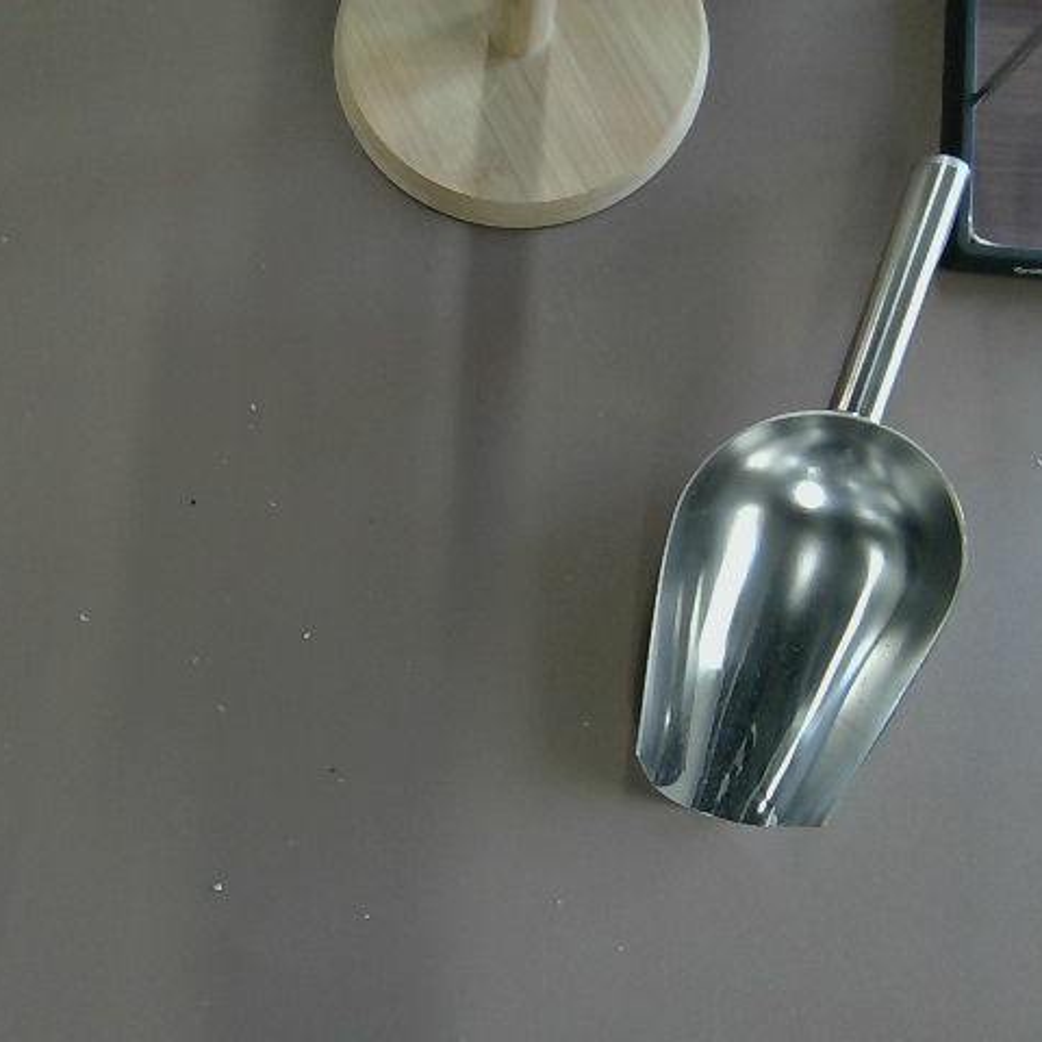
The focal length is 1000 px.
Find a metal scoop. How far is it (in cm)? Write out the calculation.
Position in the image: (812, 565)
Endpoints: (734, 439), (963, 553)
Apparent span = sqrt((963 - 734)^2 + (553 - 439)^2) = 256 px
Physical span: about 8.5 cm
Distance from the camera = focal length * physical span / apparent span = 1000 * 8.5 / 256 = 33.2 cm
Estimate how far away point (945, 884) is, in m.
0.359
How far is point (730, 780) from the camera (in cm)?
35.4
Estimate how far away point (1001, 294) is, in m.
0.391
